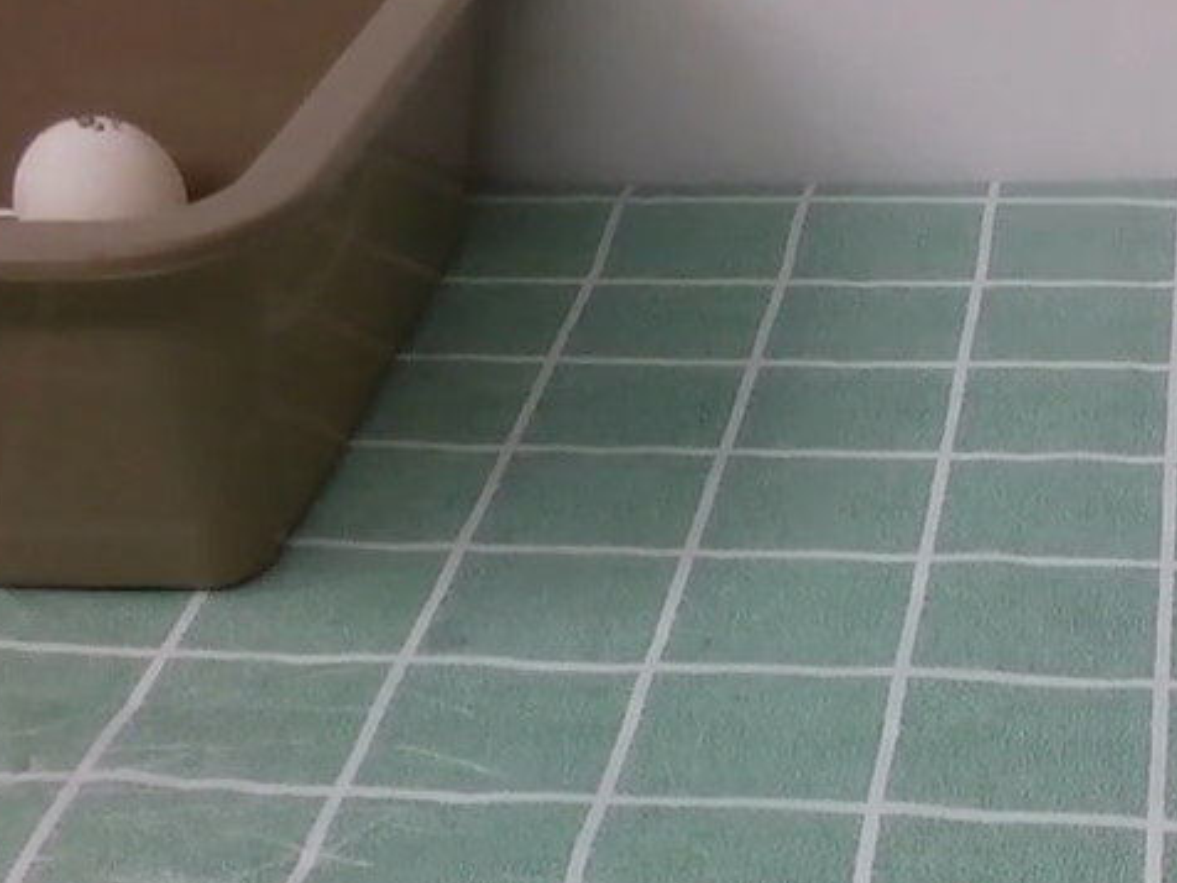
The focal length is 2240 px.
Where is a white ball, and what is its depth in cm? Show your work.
Location: (95, 174)
Edge pixels: (16, 172), (174, 163)
Size in the image = √((174 - 16)² + (172 - 163)²) = 158 px
True size ≈ 3.7 cm
Distance = focal length × true size / size in the image = 2240 × 3.7 / 158 = 52.5 cm
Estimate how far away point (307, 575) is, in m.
0.456
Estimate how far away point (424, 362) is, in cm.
52.6
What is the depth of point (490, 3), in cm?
56.5
